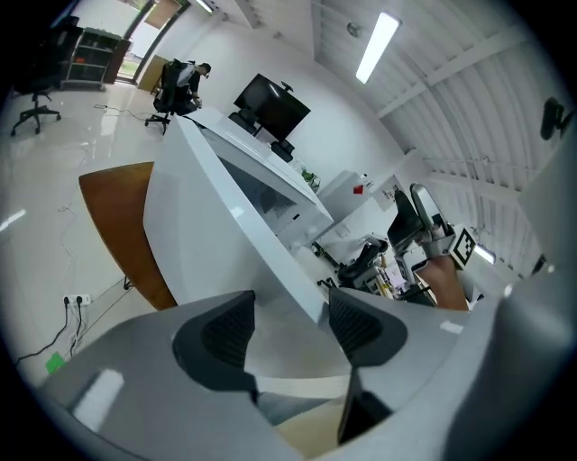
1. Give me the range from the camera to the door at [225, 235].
9.5 cm
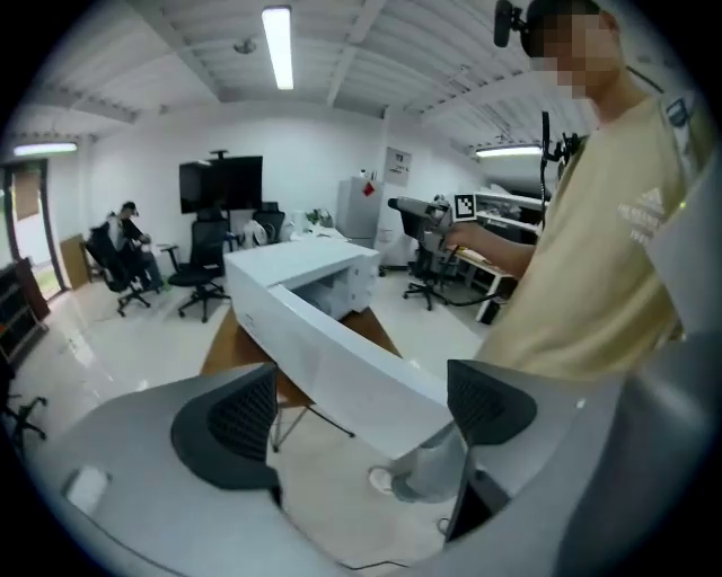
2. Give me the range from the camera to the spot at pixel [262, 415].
5.9 cm
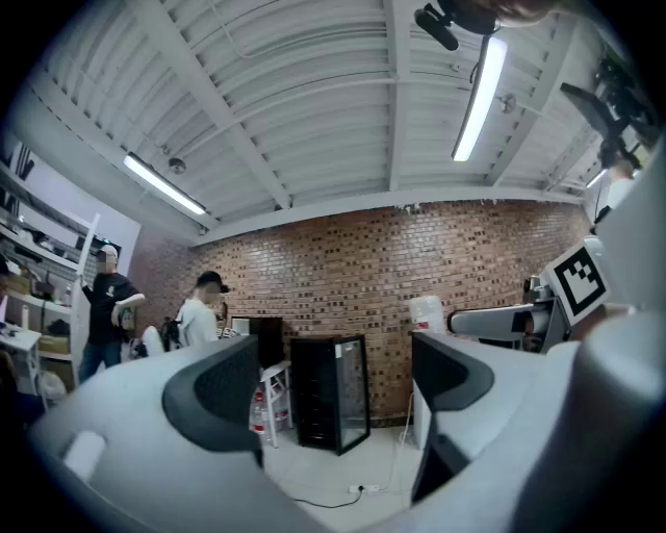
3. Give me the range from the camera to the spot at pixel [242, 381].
5.6 cm
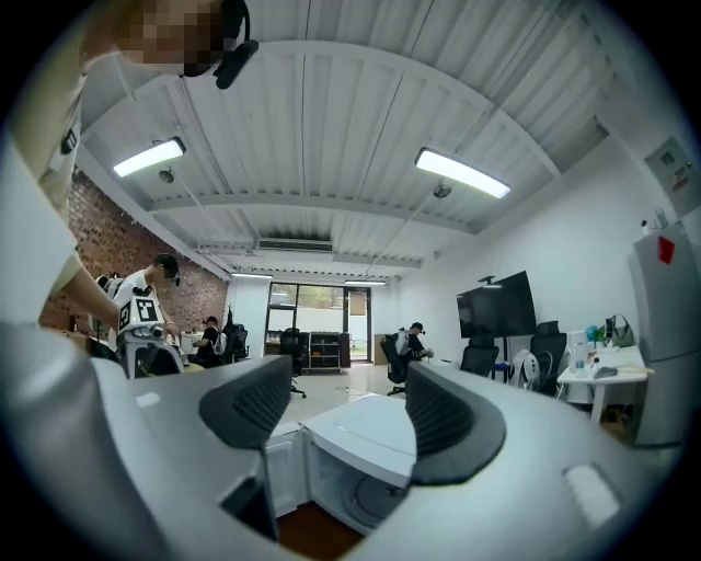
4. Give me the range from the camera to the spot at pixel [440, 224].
244.2 cm
